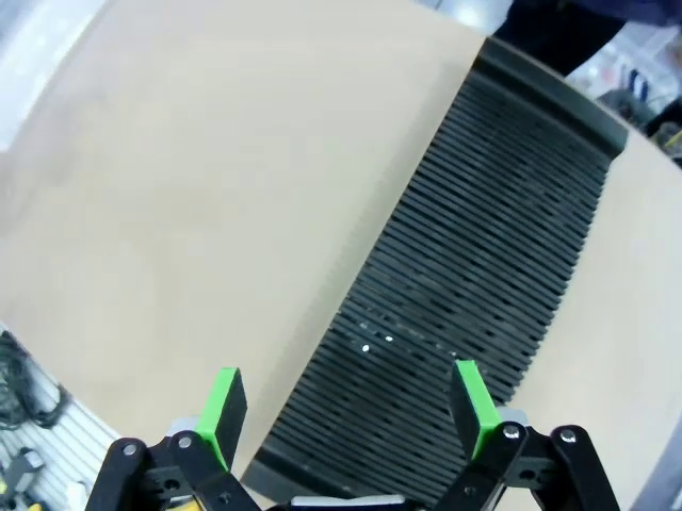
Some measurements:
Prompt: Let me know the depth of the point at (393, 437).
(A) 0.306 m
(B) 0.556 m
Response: A

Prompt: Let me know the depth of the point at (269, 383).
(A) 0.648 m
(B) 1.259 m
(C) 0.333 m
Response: C

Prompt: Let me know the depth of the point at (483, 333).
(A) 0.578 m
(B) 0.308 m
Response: B

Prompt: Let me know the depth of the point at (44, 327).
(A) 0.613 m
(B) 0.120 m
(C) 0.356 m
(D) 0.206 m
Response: C

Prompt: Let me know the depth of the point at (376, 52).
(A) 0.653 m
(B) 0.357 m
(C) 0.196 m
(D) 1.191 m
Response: B

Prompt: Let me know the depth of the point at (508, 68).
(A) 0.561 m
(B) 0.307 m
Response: B

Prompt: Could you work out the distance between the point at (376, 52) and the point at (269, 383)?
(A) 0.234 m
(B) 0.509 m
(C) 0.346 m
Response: C

